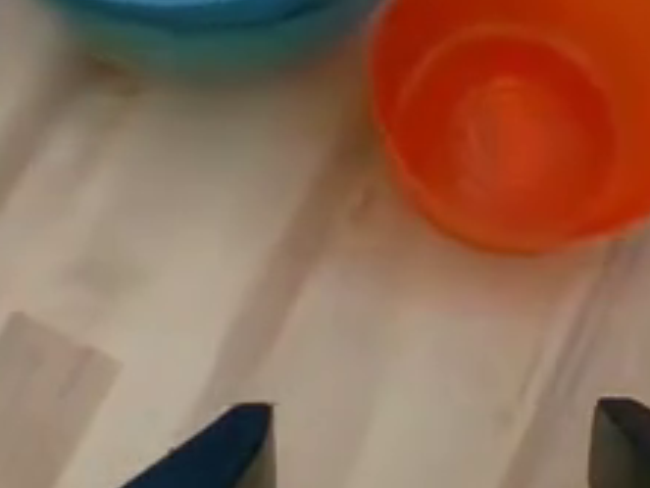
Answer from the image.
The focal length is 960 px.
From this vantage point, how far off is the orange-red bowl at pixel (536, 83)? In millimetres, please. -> 371
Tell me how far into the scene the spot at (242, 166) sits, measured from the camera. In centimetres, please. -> 35.5
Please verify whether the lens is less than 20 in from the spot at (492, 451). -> yes
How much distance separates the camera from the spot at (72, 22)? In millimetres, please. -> 313
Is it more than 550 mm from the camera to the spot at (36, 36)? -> no
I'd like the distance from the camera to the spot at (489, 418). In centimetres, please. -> 33.2
